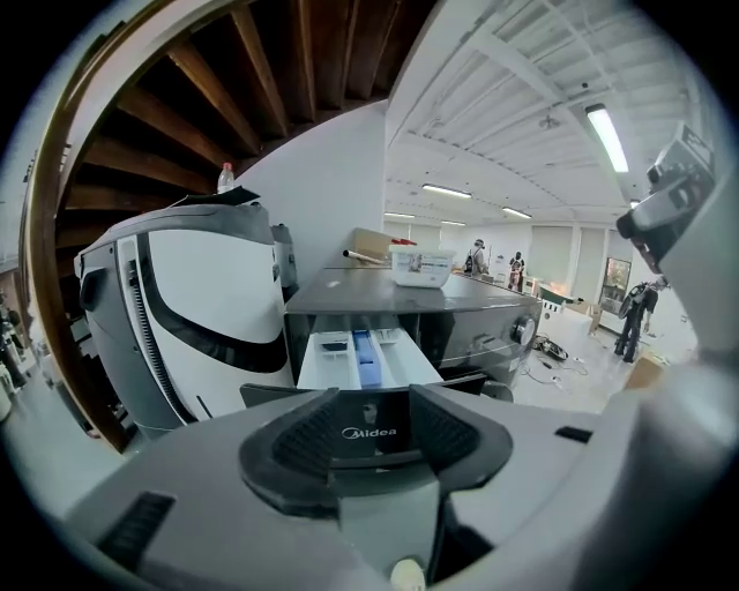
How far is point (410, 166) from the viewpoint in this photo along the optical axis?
2758mm

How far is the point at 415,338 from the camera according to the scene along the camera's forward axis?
0.887 ft

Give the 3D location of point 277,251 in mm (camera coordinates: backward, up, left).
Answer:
(-991, 296, 586)

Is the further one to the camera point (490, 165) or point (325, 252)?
point (490, 165)

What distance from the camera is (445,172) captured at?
2757 mm

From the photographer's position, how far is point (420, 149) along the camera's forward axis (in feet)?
6.92

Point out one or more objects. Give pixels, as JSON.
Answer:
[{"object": "drawer tray", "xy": [367, 358]}]

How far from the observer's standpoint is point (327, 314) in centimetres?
25.0

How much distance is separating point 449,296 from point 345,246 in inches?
55.50

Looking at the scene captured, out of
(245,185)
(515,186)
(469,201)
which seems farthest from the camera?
(469,201)

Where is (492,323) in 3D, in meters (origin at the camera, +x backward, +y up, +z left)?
(-0.295, -0.049, -0.233)

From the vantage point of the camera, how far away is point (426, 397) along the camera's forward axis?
77 mm

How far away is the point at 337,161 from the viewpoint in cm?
132.4

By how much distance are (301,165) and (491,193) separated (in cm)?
409.8

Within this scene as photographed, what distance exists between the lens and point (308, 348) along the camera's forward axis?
0.24 meters

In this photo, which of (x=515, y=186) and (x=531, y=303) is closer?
(x=531, y=303)

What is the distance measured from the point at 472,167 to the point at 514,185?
3.612 ft

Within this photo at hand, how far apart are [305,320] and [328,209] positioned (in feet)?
4.91
